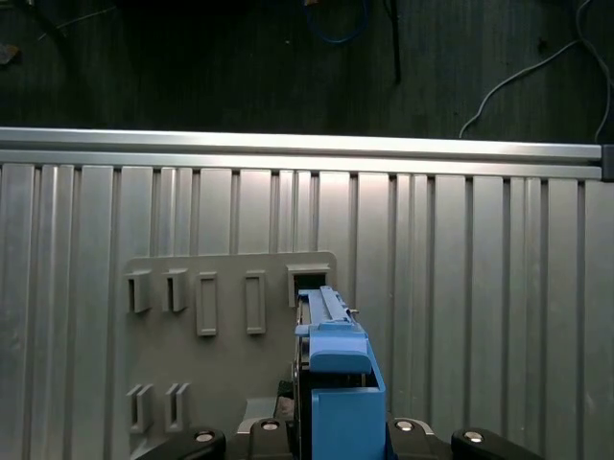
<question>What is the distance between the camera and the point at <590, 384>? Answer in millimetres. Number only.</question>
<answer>384</answer>
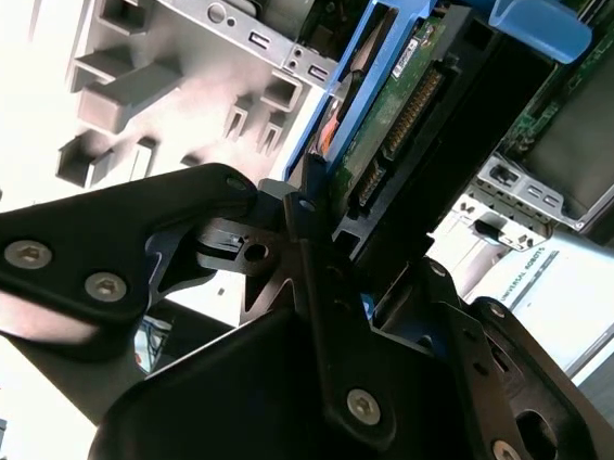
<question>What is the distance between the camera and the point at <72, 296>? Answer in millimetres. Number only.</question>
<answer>70</answer>
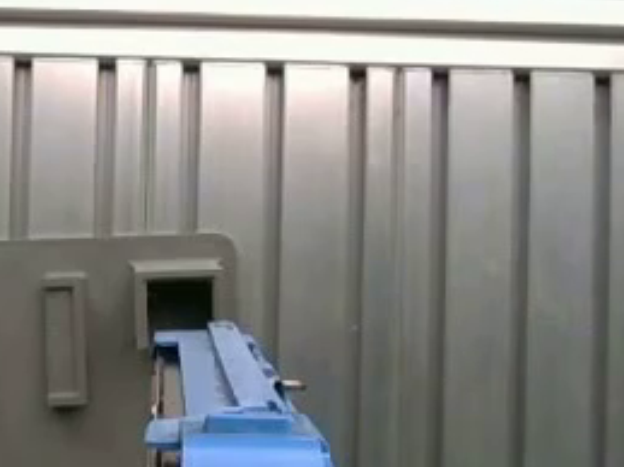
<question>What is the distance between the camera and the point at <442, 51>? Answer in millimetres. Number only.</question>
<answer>463</answer>
